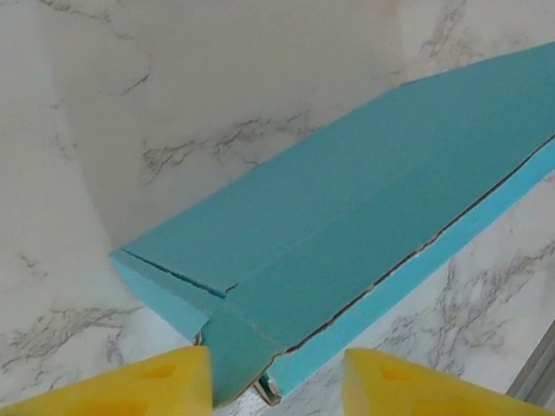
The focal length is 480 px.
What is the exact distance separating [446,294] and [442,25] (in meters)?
0.181

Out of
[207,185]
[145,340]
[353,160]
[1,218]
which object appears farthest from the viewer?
[207,185]

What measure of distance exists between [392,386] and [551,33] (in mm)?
397

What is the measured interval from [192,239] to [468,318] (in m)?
0.214

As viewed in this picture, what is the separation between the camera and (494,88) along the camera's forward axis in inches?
7.43

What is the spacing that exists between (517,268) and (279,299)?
28.7 centimetres

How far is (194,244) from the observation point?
17.3cm

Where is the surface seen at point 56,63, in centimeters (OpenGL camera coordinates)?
(-10.2, 6.7, -22.1)

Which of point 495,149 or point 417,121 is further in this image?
point 417,121

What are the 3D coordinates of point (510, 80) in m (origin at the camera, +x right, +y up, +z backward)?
(0.091, 0.050, -0.189)

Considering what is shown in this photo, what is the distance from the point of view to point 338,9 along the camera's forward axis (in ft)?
0.957

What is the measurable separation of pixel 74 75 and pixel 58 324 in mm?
115

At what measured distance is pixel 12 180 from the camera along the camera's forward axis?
0.208m

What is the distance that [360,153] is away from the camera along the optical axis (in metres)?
0.187

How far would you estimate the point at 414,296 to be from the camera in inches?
11.61

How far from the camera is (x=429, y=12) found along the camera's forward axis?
0.324 metres

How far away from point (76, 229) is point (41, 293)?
3.2cm

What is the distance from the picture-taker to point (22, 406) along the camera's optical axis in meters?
0.068

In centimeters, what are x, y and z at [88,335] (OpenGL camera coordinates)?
(-8.6, -5.8, -21.5)

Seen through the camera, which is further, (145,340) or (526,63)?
(145,340)

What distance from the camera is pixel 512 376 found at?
1.067 ft

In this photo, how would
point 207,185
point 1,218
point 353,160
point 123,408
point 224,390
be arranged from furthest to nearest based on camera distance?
point 207,185 → point 1,218 → point 353,160 → point 224,390 → point 123,408

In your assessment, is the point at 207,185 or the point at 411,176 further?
the point at 207,185
